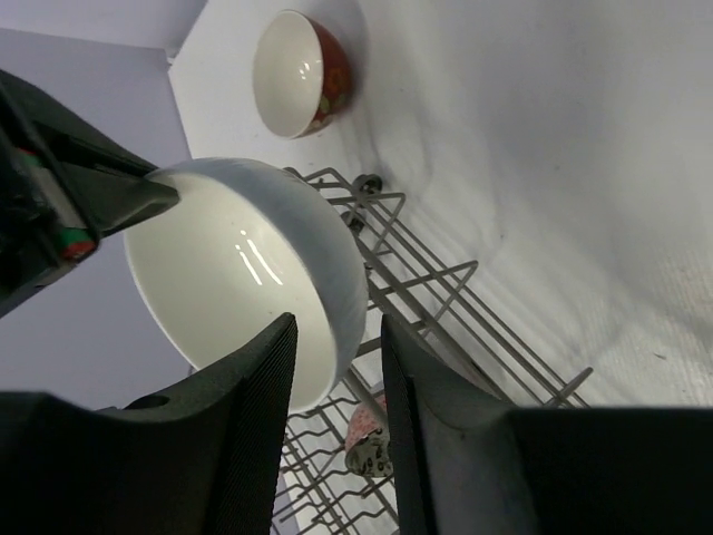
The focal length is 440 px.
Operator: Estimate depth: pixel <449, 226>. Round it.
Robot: Approximately 39 centimetres.
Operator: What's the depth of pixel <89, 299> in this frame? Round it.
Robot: Approximately 60 centimetres.
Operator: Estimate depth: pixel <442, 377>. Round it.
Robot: Approximately 9 centimetres.
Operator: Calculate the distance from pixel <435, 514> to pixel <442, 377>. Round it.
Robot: Approximately 3 centimetres.
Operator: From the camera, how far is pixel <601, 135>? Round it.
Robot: Approximately 29 centimetres.
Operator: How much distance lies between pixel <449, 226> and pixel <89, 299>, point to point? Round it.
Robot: Approximately 50 centimetres.
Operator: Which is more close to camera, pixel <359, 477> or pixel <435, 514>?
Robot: Pixel <435, 514>.
